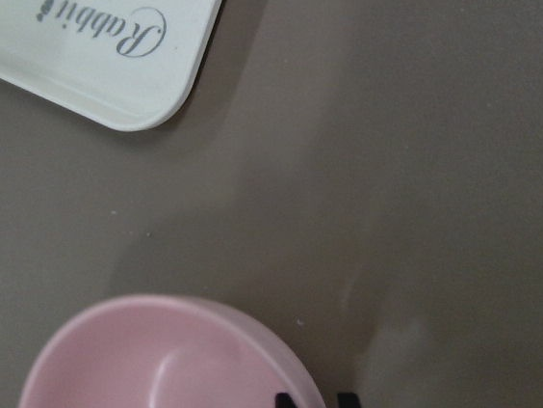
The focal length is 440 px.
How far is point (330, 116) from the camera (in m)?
0.194
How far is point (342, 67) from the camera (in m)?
0.193
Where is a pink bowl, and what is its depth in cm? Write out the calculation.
Pixel: (135, 351)
Edges: (41, 352), (292, 352)
Apparent span = 292 - 41 = 251 px
Real span ≈ 10.0 cm
Depth = focal length * real span / apparent span = 440 * 10.0 / 251 = 17.5 cm
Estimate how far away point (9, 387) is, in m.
0.260
